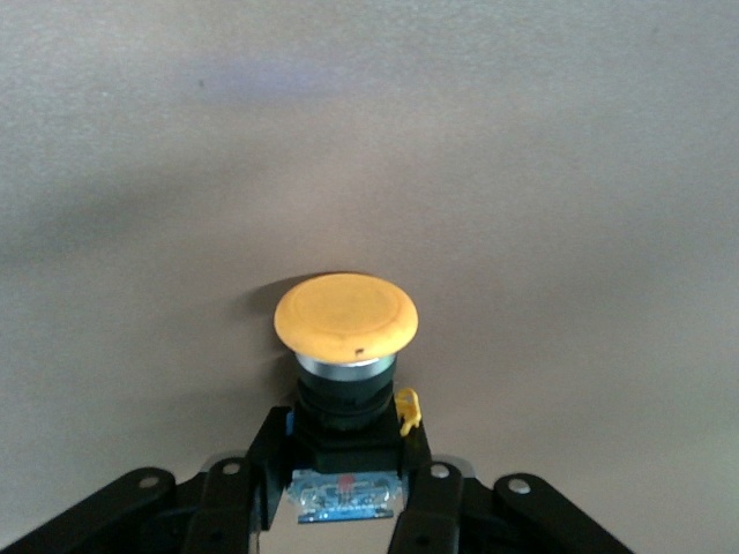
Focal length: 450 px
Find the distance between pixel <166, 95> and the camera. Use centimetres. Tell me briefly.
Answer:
Around 10.7 cm.
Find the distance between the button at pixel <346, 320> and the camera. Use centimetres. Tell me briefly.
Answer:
Around 11.4 cm.
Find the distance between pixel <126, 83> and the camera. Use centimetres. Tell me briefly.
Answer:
Around 10.4 cm.
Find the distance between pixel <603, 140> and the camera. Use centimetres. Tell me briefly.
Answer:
Around 13.4 cm.
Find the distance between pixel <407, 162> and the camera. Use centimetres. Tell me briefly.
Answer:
Around 12.6 cm.
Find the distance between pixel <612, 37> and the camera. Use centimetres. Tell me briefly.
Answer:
Around 12.1 cm.
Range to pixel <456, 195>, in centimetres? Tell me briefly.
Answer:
13.3 cm.
